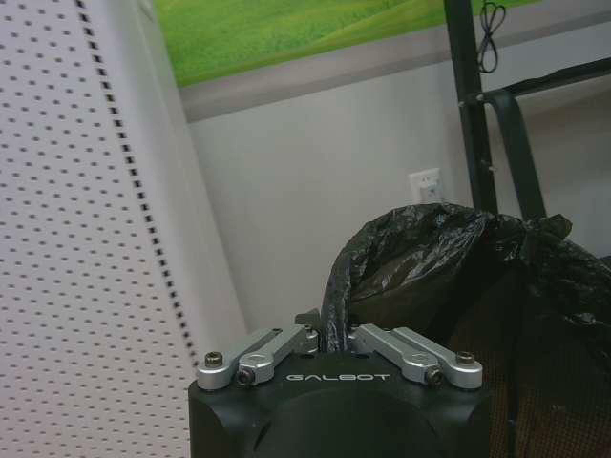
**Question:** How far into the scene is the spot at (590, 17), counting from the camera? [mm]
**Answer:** About 946 millimetres.

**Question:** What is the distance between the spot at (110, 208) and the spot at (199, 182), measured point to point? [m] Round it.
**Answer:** Somewhere around 0.25 metres.

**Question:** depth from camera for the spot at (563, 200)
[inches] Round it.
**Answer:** Roughly 41 inches.

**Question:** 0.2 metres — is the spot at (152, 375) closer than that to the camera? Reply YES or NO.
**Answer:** NO

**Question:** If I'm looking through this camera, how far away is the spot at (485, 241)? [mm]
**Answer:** Estimated at 274 millimetres.

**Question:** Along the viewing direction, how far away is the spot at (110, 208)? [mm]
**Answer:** Roughly 436 millimetres from the viewpoint.

